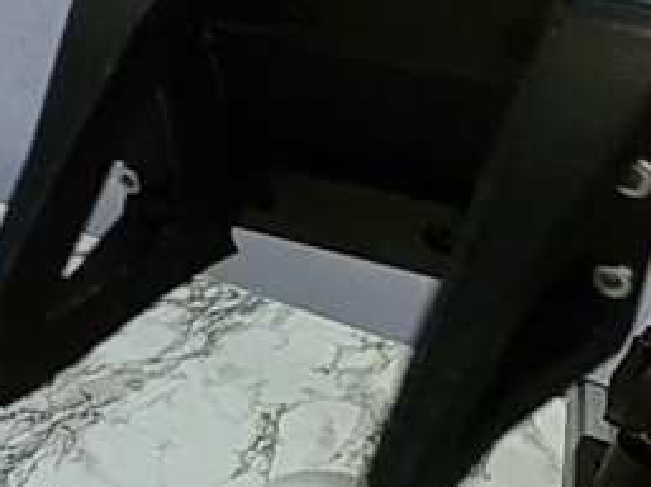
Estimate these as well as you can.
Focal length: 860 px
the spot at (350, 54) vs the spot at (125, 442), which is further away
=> The spot at (125, 442)
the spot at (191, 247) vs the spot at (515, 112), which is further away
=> The spot at (191, 247)
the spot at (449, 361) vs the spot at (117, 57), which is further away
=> The spot at (117, 57)
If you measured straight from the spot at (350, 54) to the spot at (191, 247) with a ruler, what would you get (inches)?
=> Approx. 2.0 in
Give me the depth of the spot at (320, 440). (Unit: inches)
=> Approx. 22.6 in
